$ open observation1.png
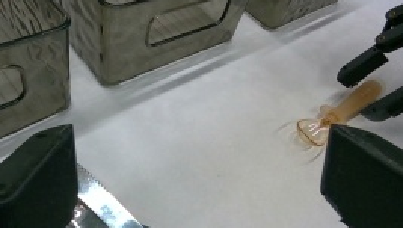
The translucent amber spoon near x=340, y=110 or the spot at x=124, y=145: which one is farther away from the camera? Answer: the translucent amber spoon near x=340, y=110
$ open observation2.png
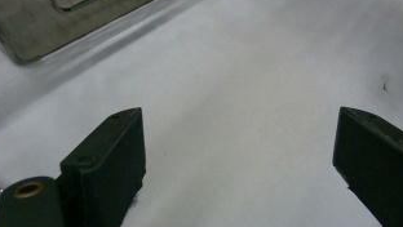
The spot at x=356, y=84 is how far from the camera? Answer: approximately 250 mm
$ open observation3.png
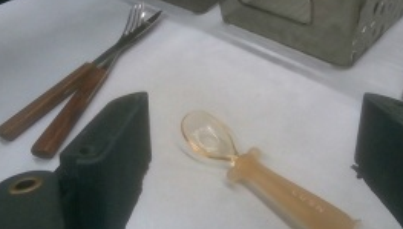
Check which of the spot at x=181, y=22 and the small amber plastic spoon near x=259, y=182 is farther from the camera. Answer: the spot at x=181, y=22
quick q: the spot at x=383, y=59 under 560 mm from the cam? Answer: yes
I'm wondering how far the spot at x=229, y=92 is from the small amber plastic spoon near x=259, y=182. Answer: approximately 93 mm
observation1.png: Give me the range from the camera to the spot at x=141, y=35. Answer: approximately 235 mm
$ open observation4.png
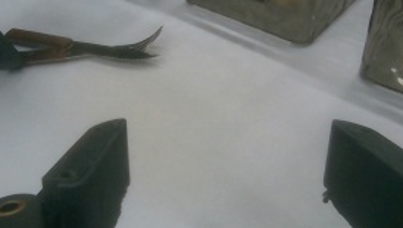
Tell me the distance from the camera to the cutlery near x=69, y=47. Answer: approximately 317 mm
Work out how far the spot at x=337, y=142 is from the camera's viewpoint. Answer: approximately 94 mm
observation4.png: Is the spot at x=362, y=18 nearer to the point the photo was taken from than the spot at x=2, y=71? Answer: yes
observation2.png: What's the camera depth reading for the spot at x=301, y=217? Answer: approximately 184 mm
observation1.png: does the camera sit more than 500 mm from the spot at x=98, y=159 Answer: no
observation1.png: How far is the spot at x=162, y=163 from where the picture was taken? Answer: approximately 229 mm
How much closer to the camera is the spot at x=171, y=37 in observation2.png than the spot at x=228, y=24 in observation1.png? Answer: 79 mm
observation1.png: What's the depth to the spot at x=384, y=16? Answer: approximately 455 mm
